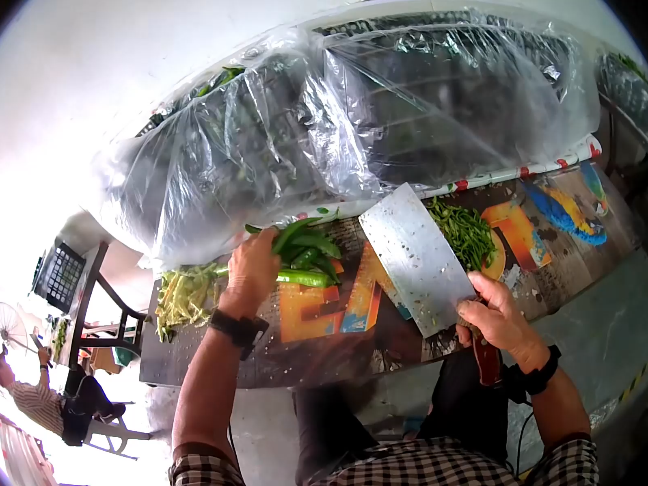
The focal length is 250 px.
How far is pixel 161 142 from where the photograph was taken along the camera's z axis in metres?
0.306

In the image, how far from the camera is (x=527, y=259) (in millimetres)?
290

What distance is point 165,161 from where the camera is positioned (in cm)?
31.4

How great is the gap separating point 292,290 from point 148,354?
1.244 feet

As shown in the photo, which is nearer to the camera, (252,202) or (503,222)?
(503,222)

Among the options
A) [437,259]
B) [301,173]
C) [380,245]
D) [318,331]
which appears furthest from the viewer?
[301,173]

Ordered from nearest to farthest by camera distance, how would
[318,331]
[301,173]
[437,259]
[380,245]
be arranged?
[437,259] < [380,245] < [318,331] < [301,173]

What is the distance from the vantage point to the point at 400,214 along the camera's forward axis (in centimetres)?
29.4

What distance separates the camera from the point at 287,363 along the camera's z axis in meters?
0.330

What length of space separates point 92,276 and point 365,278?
4.171 ft

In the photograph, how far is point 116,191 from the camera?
0.296 m

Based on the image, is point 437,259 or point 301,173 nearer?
point 437,259

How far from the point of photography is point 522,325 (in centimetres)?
20.3

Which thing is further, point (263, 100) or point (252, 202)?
point (252, 202)

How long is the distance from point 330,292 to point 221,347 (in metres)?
0.181

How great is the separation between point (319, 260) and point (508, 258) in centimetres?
30.6

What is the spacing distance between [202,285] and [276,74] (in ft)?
1.344

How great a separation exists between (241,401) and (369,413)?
2.003ft

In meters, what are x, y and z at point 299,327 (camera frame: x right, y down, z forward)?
(-0.037, 0.127, 0.357)

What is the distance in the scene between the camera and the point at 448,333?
28.4 cm

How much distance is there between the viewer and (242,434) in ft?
2.832

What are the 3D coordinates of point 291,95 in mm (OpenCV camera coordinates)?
(-47, -222, 325)

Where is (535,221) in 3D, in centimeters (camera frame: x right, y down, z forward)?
(36.7, -4.1, 31.4)
